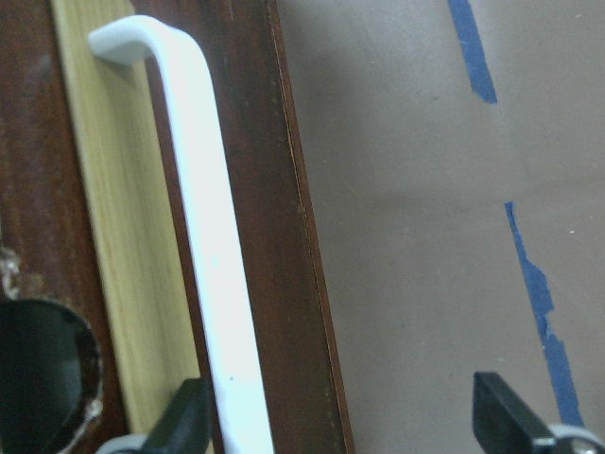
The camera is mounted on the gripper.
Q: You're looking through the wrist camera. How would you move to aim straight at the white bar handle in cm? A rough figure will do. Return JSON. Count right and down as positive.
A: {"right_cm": -6, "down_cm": -11}
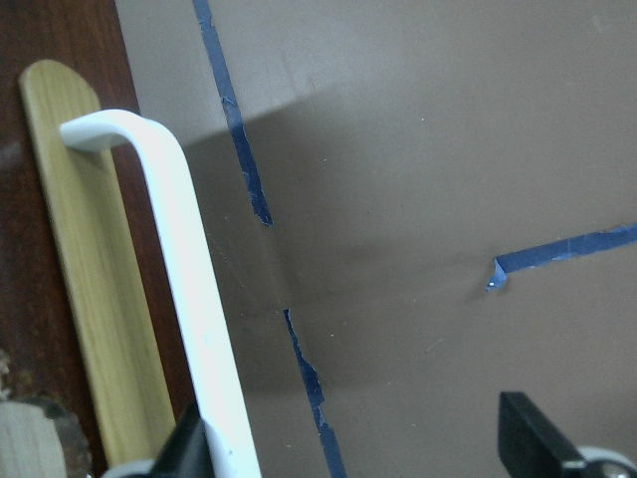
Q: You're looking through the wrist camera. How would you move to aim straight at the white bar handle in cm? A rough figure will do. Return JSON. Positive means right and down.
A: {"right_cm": -8, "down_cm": -9}
